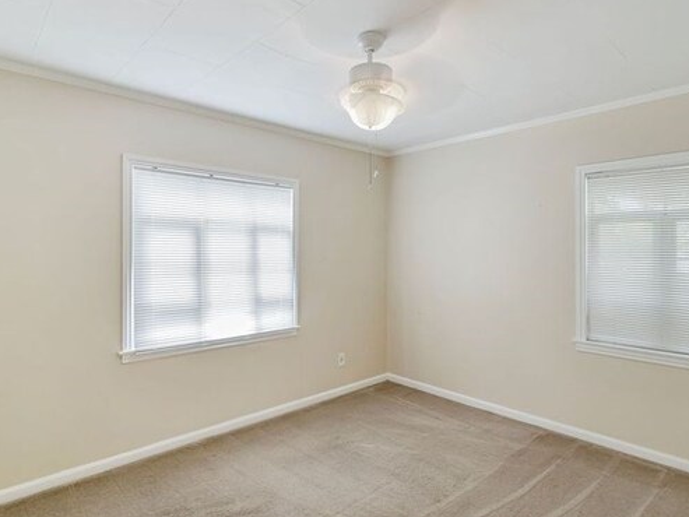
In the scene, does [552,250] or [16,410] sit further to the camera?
[552,250]

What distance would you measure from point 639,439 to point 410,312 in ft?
7.33

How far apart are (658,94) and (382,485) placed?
3261 millimetres

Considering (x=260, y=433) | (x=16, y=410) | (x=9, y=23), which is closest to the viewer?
(x=9, y=23)

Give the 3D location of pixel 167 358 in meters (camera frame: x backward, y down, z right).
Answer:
(-3.19, 0.74, -1.31)

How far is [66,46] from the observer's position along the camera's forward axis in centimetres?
233

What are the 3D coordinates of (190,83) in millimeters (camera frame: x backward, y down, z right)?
(-2817, -1172, -1023)

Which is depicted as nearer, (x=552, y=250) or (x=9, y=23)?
(x=9, y=23)

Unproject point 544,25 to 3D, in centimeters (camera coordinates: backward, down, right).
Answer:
(-202, -114, 98)

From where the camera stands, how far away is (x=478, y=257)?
4.01 metres

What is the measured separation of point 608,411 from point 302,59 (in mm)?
3315

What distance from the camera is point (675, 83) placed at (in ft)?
8.99

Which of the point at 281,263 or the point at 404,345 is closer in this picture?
the point at 281,263

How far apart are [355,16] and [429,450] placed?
9.59ft

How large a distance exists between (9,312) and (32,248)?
40cm

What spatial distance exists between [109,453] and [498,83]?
3602mm

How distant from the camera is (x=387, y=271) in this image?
15.9 ft

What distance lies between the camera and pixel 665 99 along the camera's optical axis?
289 centimetres

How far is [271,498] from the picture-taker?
2.64m

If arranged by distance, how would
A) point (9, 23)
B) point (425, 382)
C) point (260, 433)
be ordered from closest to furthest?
point (9, 23), point (260, 433), point (425, 382)

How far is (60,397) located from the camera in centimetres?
275

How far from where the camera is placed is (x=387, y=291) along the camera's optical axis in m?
4.85

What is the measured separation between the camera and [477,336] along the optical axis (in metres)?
4.03
